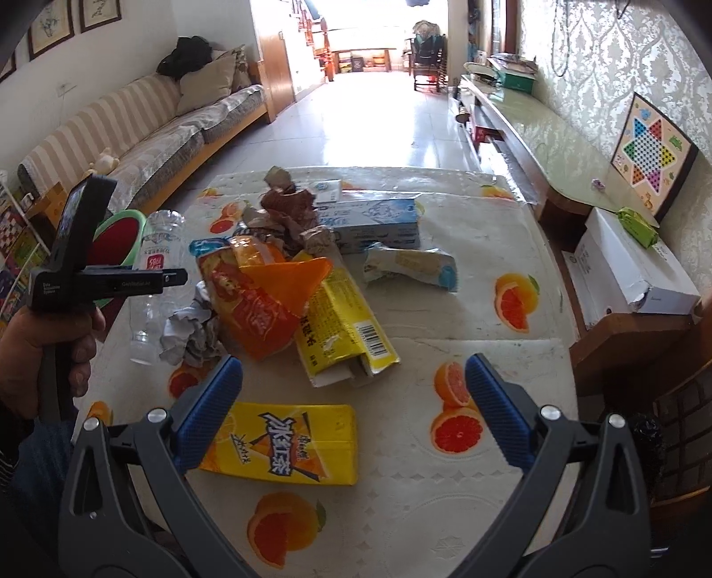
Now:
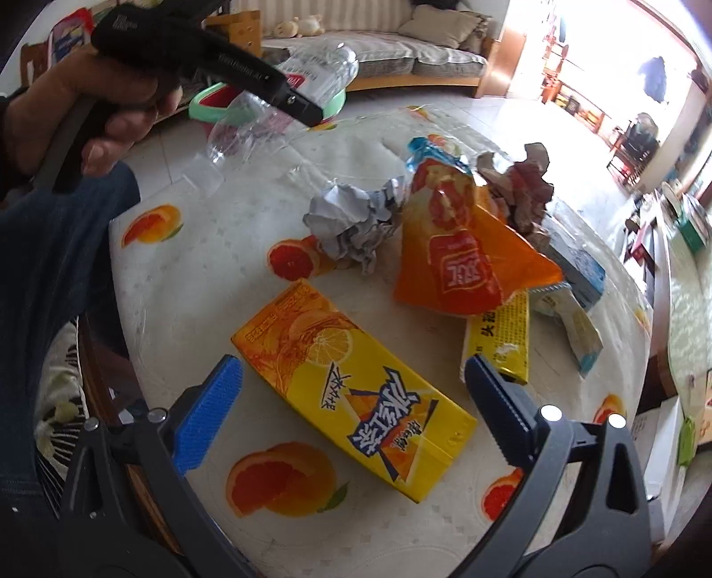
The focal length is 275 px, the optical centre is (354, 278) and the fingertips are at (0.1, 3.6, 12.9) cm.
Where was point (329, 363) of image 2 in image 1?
[229, 435]
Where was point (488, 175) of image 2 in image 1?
[254, 225]
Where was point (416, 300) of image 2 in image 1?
[260, 354]
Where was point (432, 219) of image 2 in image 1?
[224, 300]
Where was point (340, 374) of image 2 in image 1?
[239, 437]
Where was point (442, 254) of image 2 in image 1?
[245, 317]
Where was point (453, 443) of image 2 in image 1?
[340, 431]
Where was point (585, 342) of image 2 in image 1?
[428, 269]
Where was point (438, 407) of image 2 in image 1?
[310, 416]
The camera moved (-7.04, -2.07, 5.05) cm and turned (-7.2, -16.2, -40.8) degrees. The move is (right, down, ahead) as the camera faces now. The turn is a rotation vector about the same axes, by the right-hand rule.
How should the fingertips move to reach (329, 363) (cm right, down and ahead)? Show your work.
Same point in image 1: (229, 435)
Lens distortion: too large to triangulate
Depth by eye ≈ 13.1 cm
Right of the camera ≈ -1.2 cm
Down from the camera ≈ 4.2 cm
From the fingertips = (right, down, depth) − fingertips = (-1.2, 4.2, 13.1) − (0.1, 3.6, 12.9) = (-1.3, 0.6, 0.2) cm
Between the fingers? yes
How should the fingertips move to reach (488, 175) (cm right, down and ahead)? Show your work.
Same point in image 1: (254, 225)
Lens distortion: too large to triangulate
Depth by eye ≈ 18.9 cm
Right of the camera ≈ 10.7 cm
Down from the camera ≈ -8.2 cm
From the fingertips = (right, down, depth) − fingertips = (10.7, -8.2, 18.9) − (0.1, 3.6, 12.9) = (10.6, -11.8, 6.0) cm
Between the fingers? no
